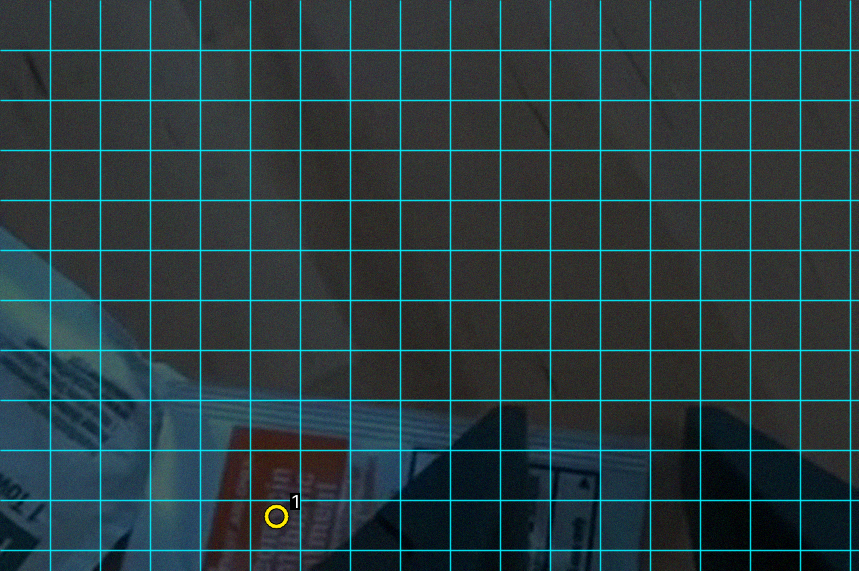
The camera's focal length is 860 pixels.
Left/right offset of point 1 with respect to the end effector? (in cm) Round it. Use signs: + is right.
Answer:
-4
